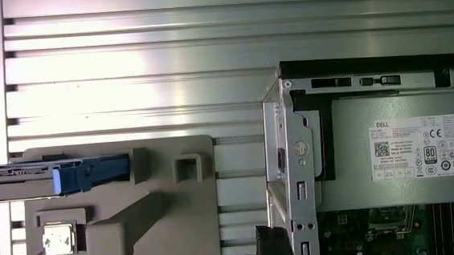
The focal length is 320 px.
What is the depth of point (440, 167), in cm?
21.9
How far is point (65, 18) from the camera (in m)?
0.376
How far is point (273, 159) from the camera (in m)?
0.361
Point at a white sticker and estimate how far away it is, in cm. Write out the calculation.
Pixel: (424, 146)
Endpoints: (422, 117), (427, 177)
Apparent span = sqrt((427 - 422)**2 + (177 - 117)**2) = 60 px
Physical span ~ 4.2 cm
Distance from the camera = focal length * physical span / apparent span = 320 * 4.2 / 60 = 22.4 cm
